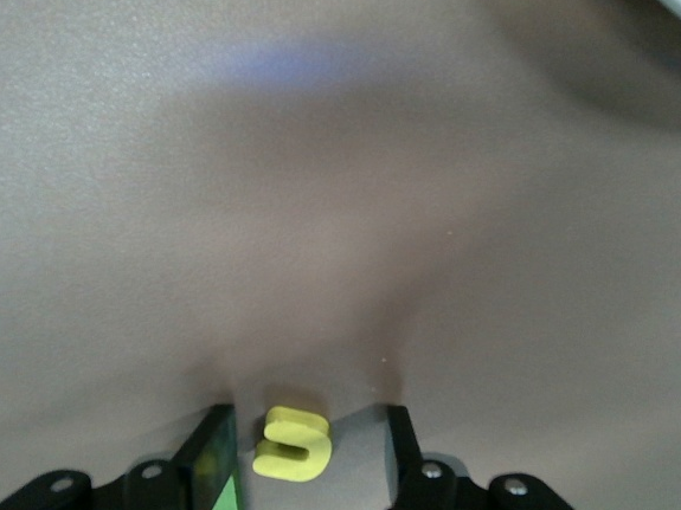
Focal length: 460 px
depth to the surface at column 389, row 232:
5.3 in.
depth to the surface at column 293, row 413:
5.9 in.
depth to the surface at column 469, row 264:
5.5 in.
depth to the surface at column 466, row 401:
6.2 in.
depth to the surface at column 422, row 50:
4.7 in.
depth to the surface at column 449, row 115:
5.0 in.
